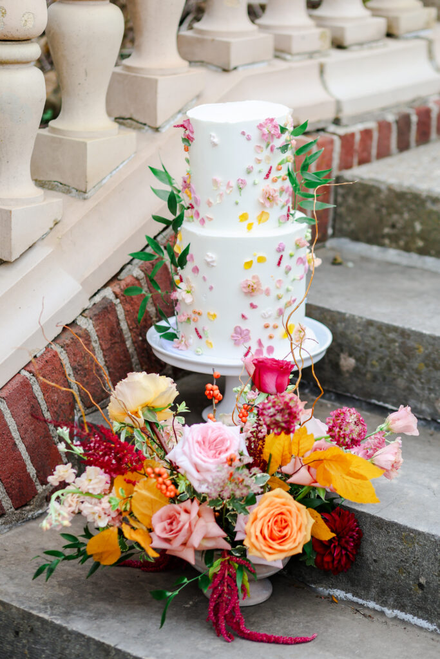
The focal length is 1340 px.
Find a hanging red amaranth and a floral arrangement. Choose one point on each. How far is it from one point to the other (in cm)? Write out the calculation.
Hanging red amaranth: at (231, 607), depth ≈ 147.6 cm
Floral arrangement: at (221, 488), depth ≈ 144.6 cm
Gap in the image plane ≈ 13.6 cm
Depth gap = 147.6 - 144.6 = 3.0 cm
Distance = √(gap in the image plane² + depth gap²) = √(13.6² + 3.0²) = 13.9 cm
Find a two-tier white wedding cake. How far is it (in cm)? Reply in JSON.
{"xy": [239, 235], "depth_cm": 163.7}
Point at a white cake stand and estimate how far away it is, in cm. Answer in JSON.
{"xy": [229, 364], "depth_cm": 165.0}
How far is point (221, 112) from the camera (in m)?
1.636
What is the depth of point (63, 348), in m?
1.745
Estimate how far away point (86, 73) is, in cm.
176.3
